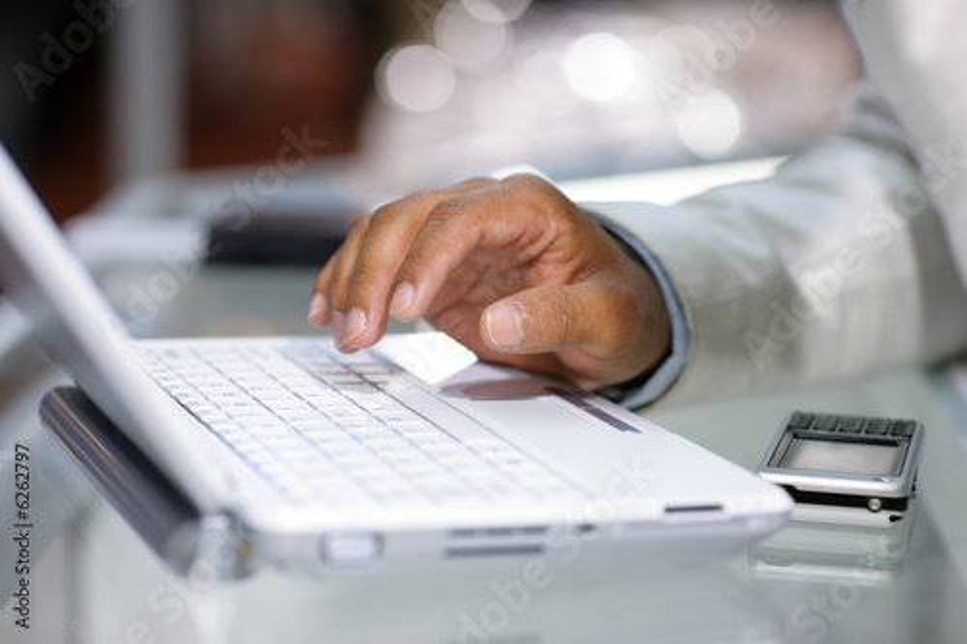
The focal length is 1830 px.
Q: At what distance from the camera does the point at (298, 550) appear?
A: Looks like 65.1 centimeters.
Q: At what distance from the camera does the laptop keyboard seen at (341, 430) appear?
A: Looks like 76.0 centimeters.
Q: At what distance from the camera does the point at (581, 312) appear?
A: Looks like 84.8 centimeters.
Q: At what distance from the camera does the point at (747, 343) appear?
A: Looks like 95.0 centimeters.
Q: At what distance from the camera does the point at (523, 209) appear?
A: Looks like 87.6 centimeters.
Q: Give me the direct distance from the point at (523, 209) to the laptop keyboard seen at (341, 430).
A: I'd say 17.2 centimeters.
